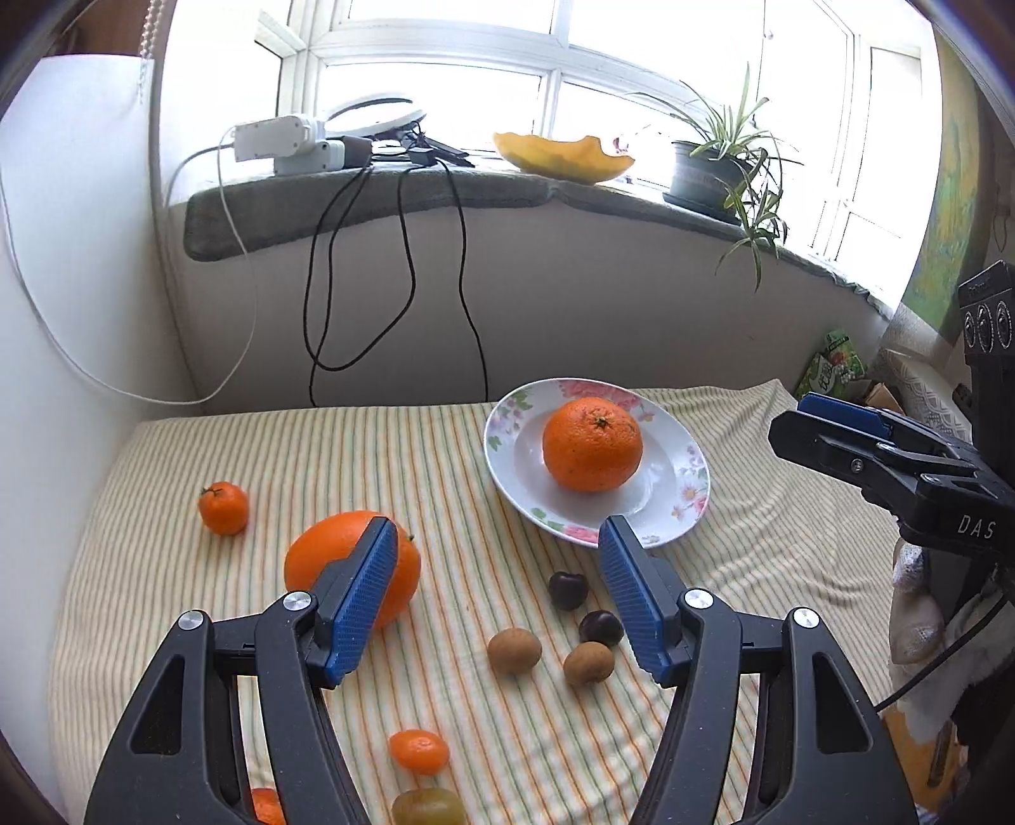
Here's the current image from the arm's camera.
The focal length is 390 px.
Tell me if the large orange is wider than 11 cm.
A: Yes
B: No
B: No
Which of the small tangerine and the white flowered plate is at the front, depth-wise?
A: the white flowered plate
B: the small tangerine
B: the small tangerine
